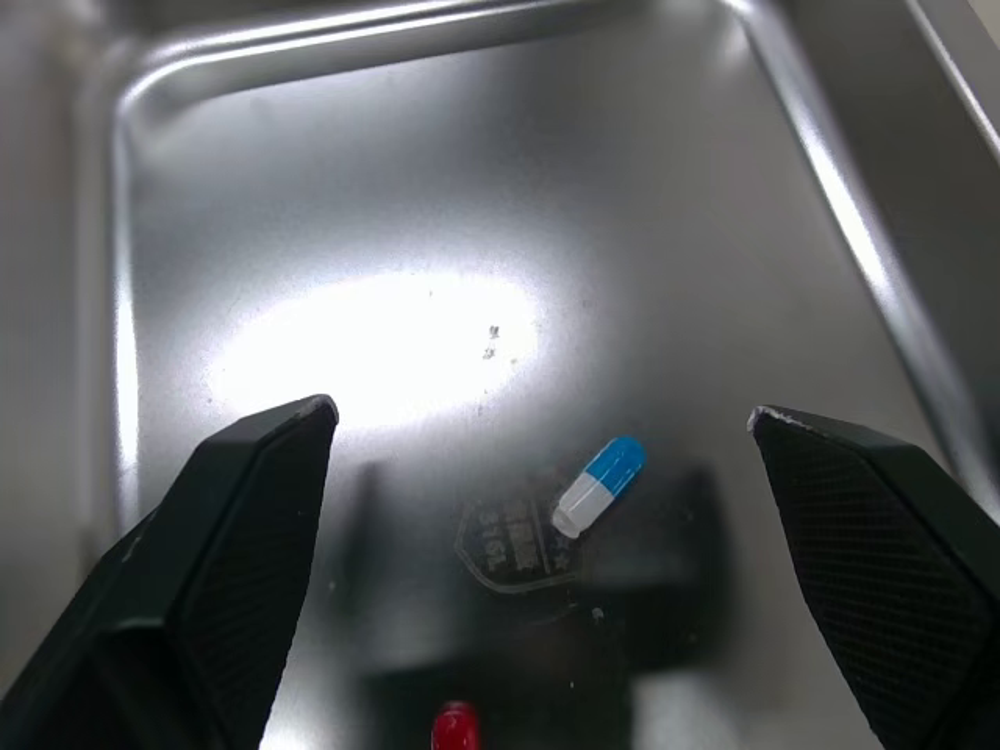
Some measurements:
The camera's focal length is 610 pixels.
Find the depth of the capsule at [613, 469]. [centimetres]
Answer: Around 11.3 cm.
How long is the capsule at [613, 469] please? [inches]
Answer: Around 0.9 in.
